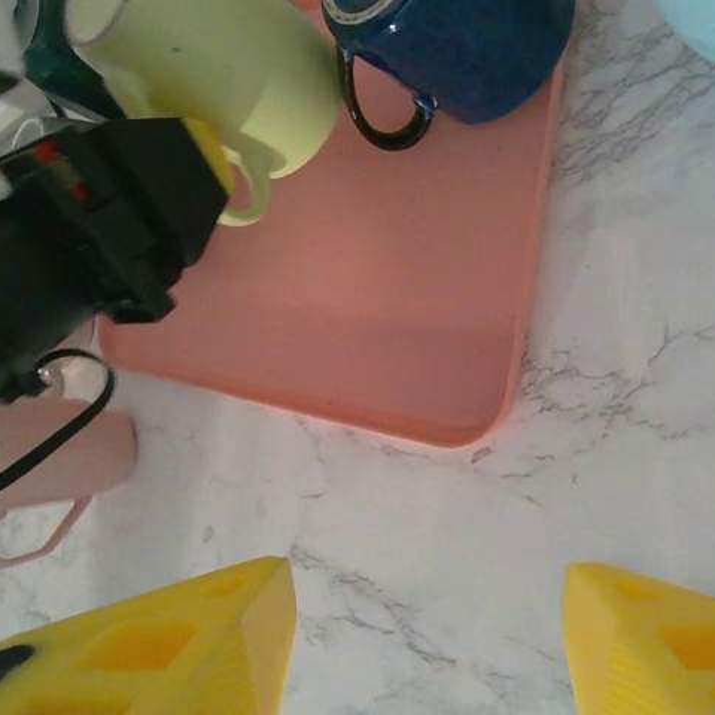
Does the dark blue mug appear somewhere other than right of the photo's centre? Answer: no
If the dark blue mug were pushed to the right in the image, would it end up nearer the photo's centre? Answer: no
